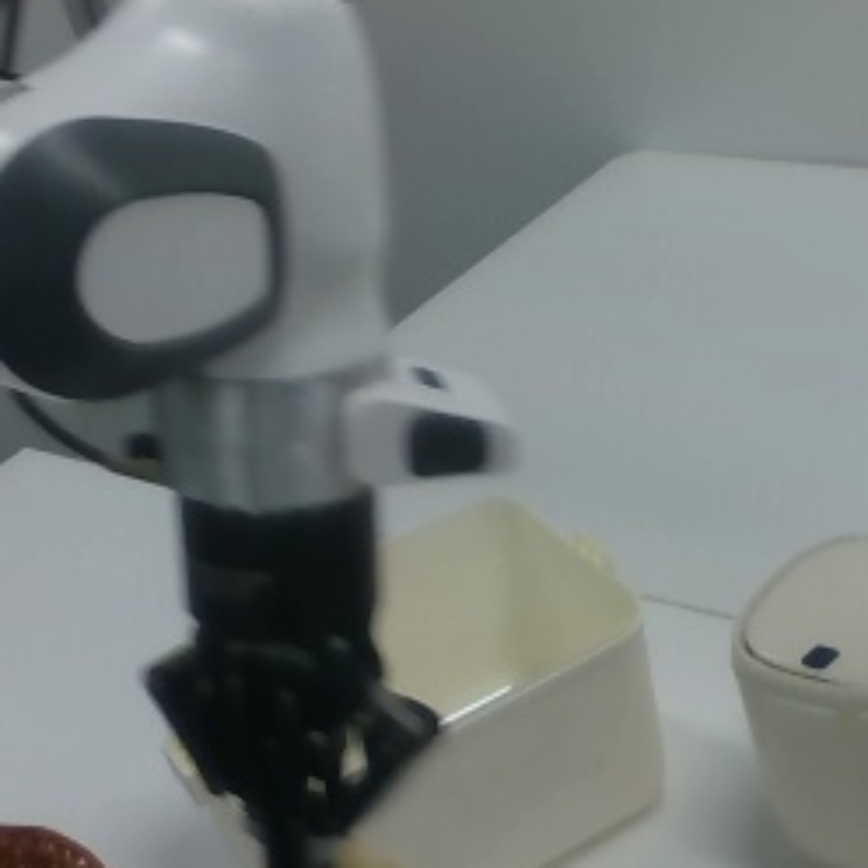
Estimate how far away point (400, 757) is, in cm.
78.5
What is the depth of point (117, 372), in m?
0.67
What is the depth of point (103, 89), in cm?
66.4
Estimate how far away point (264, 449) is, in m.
0.74
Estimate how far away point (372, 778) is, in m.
0.79
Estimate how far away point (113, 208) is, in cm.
64.5
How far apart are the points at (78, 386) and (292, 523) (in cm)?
11.4
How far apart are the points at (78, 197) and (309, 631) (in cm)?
19.8
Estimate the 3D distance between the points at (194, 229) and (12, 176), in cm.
5.8
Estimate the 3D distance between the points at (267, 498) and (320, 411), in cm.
4.2
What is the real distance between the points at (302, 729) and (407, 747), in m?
0.04
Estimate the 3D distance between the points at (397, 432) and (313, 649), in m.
0.09
